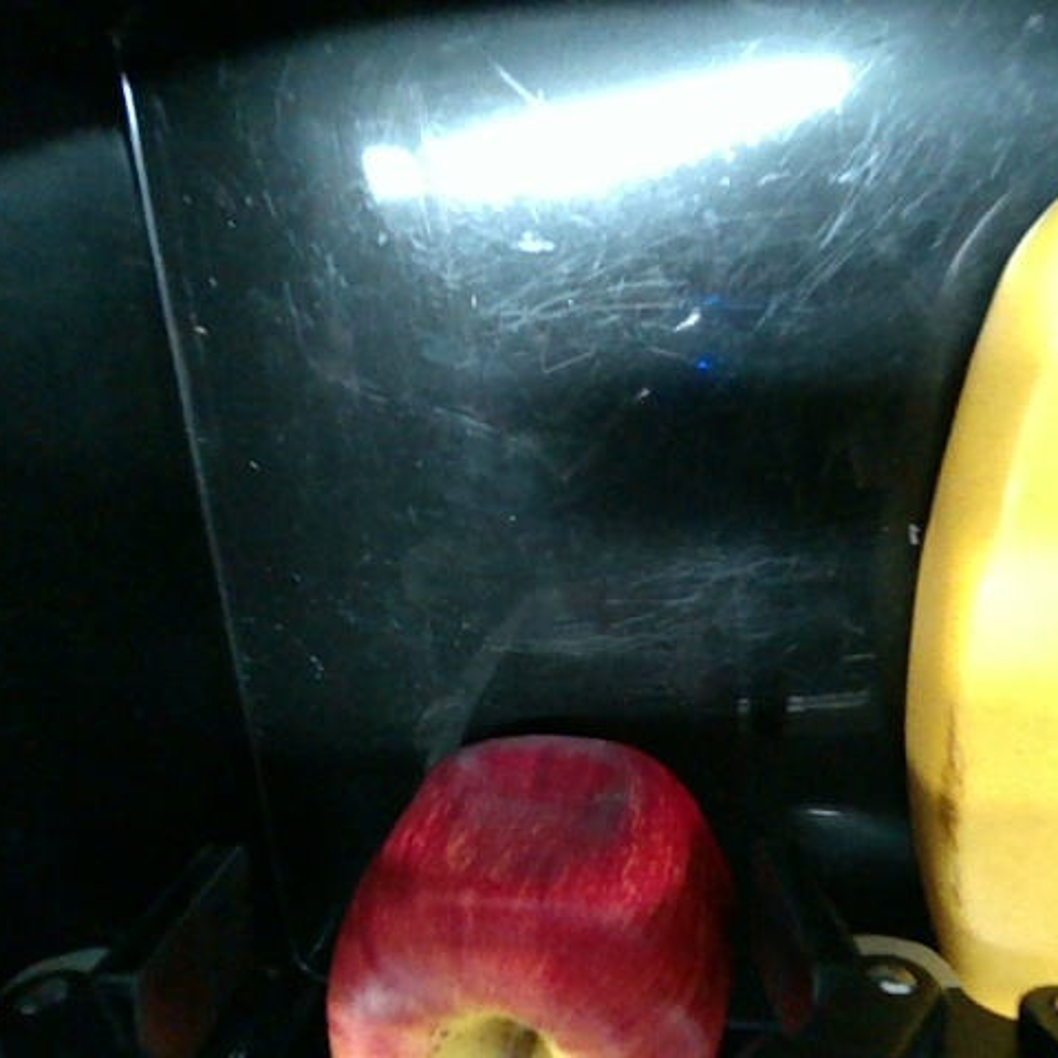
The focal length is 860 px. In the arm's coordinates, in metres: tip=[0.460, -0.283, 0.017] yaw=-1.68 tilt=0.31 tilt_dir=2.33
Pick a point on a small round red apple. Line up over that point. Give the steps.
Small round red apple: pixel (534, 904)
Spot straight below the gripper: (506, 861)
Gap right in the image ≈ 0.014 m
Gap up in the image ≈ 0.022 m (as if seen from straight overhead; perspective puts the point's pixel below the landing spot)
Image right, in the arm's axes = (cos(yaw), sin(yaw)) = (cos(-1.68), sin(-1.68)) = (-0.109, -0.994)
Image up, in the arm's axes = (-sin(yaw), cos(yaw)) = (0.994, -0.109)
Move = gap right * image right + gap up * image up = 0.014 * (-0.109, -0.994) + 0.022 * (0.994, -0.109) = (0.020, -0.016) m
New position = tip + move = (0.460, -0.283) + (0.020, -0.016) = (0.480, -0.299) m
Length of the move = sqrt(0.020^2 + (-0.016)^2) = 0.026 m
Lined up to begin with (within 0.02 m)? 0.026 >= 0.02, so no
